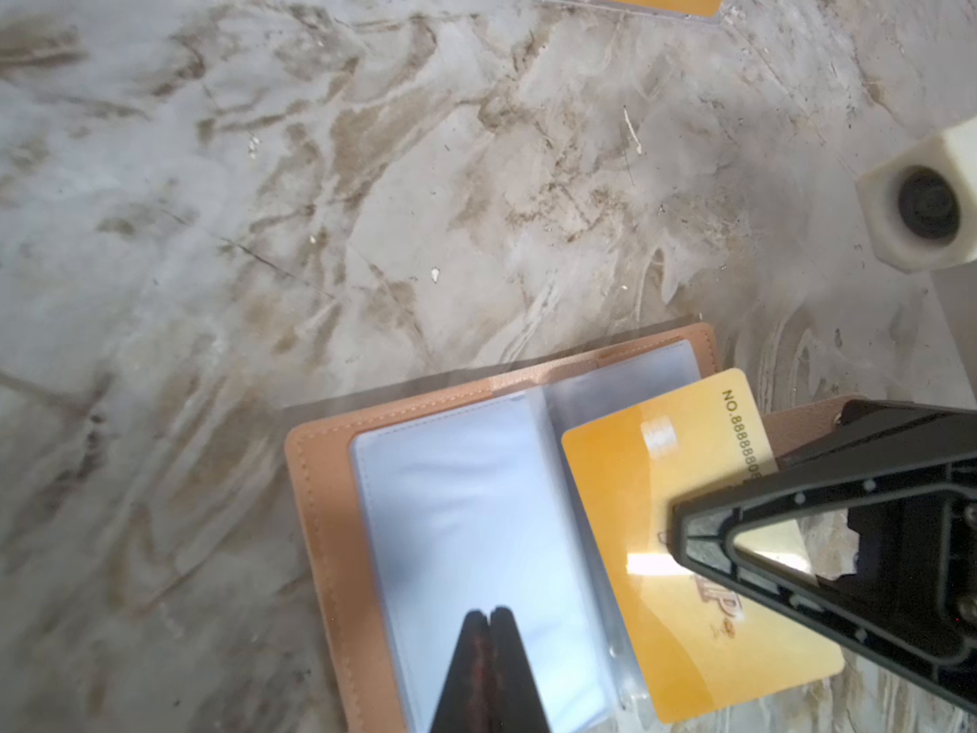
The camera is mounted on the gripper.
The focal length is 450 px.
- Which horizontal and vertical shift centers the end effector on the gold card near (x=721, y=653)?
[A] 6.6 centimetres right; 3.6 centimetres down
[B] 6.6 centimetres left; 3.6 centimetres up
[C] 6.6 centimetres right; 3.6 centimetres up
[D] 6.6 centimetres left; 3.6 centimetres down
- A
